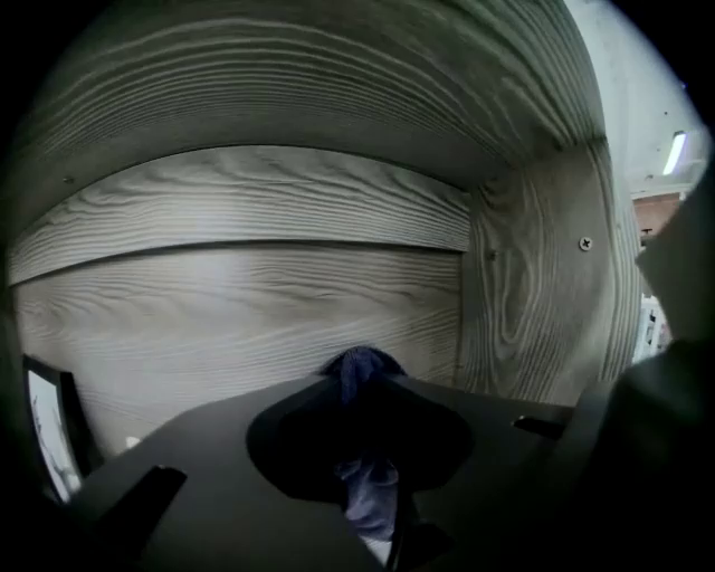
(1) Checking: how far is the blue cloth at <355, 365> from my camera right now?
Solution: About 98 millimetres.
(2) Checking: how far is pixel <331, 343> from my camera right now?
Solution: About 98 millimetres.
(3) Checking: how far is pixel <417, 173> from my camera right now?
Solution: About 100 millimetres.
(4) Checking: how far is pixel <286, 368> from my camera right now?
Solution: About 89 millimetres.
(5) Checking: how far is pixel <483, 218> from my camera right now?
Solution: About 111 millimetres.
